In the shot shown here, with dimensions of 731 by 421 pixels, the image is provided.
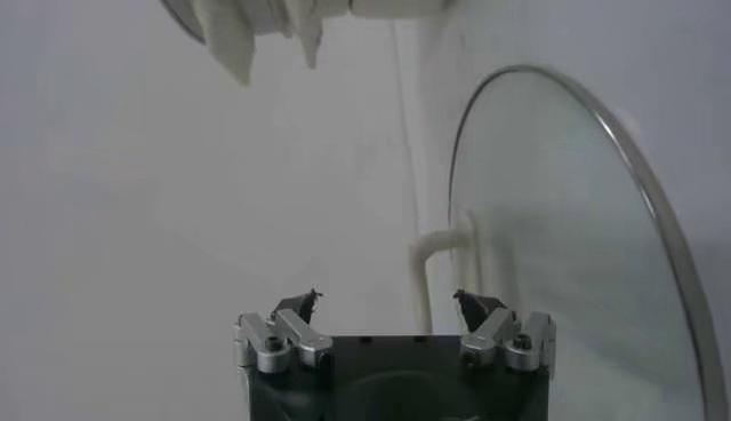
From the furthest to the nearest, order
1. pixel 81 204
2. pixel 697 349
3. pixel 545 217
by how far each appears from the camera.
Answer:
pixel 81 204
pixel 545 217
pixel 697 349

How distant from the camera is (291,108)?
557 millimetres

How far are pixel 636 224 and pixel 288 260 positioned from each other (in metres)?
0.48

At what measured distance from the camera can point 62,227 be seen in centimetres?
53.4

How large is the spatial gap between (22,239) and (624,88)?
71.2 cm

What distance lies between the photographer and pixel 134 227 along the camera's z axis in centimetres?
54.4

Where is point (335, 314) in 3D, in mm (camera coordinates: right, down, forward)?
(-50, 158, 585)

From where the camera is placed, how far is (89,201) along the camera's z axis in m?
0.54

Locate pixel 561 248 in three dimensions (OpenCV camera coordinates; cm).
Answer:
(10.4, 2.0, 20.0)

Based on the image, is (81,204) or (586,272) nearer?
(586,272)

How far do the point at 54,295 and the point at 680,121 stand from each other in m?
0.71

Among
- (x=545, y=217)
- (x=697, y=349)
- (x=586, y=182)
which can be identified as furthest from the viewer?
(x=545, y=217)

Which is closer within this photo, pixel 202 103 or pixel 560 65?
pixel 560 65

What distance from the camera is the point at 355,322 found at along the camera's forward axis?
23.03 inches

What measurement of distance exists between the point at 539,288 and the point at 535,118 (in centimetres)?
10.2

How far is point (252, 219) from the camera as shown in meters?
0.56

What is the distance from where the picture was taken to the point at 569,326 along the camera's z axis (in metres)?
0.20

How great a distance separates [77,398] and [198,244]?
0.952 feet

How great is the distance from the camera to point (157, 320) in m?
0.56

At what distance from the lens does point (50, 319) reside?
1.773ft

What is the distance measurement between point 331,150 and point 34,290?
0.47 m

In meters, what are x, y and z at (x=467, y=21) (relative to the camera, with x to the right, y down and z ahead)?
(0.079, -0.150, 0.294)

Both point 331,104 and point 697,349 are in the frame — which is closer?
point 697,349
